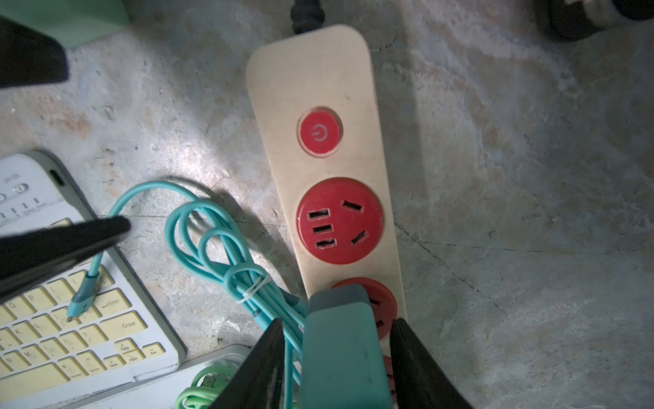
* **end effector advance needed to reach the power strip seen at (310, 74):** 31 mm
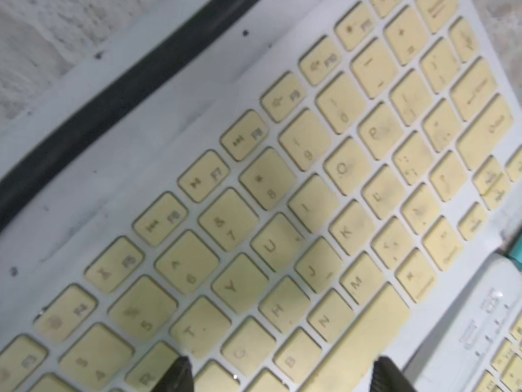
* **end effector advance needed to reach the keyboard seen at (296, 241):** 33 mm
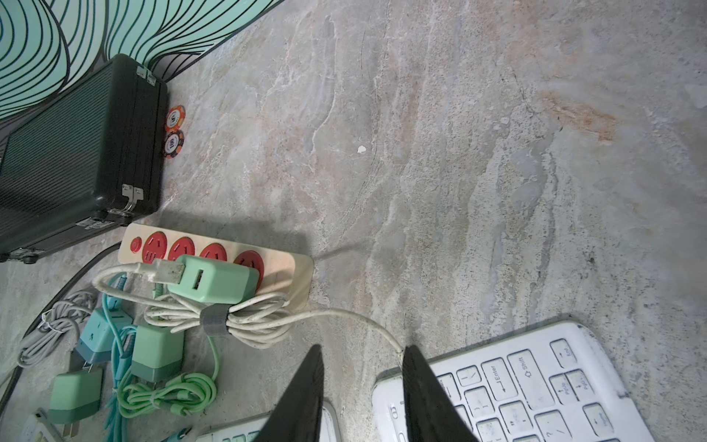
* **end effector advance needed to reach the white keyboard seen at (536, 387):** 32 mm
